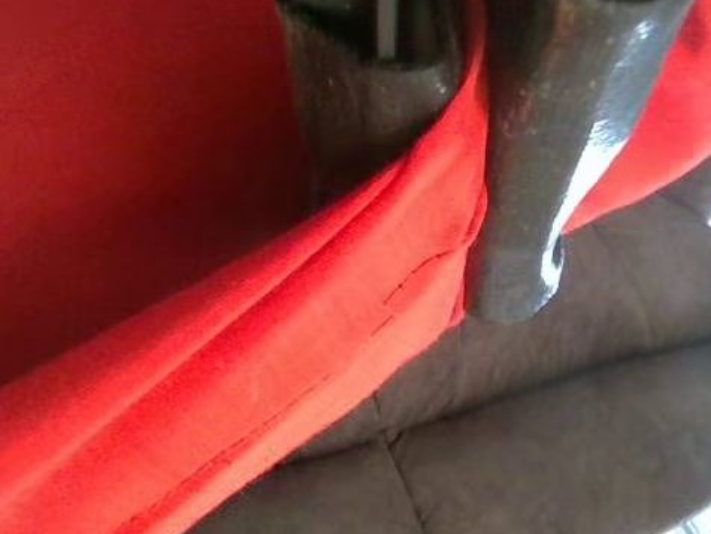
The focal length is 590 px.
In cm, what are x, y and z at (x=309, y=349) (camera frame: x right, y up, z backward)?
(-0.5, -0.9, -6.2)

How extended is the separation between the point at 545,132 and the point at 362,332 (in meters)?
0.028

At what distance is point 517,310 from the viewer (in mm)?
85

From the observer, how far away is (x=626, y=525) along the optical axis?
680 mm

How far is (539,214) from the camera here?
62 millimetres

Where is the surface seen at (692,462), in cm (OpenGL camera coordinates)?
(44.6, -25.9, -73.7)

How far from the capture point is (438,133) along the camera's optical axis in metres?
0.056

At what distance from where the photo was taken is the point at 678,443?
739 millimetres

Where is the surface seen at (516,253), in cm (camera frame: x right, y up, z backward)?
(1.9, 0.1, -6.8)

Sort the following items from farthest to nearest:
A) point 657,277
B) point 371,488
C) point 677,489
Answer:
1. point 657,277
2. point 677,489
3. point 371,488

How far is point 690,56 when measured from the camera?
3.59 inches

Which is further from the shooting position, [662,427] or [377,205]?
[662,427]

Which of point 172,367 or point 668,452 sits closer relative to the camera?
point 172,367

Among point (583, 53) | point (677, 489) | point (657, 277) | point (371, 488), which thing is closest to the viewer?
point (583, 53)

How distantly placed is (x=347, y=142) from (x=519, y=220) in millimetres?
20

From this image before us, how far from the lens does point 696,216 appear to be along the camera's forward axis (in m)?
0.933

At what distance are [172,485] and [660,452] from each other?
0.809m

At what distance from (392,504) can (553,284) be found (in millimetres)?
584

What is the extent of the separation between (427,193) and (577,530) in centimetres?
71.0

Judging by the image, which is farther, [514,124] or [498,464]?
[498,464]

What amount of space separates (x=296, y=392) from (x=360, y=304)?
1.2 cm

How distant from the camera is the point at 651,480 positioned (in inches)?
27.77

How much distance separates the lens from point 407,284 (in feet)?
0.210
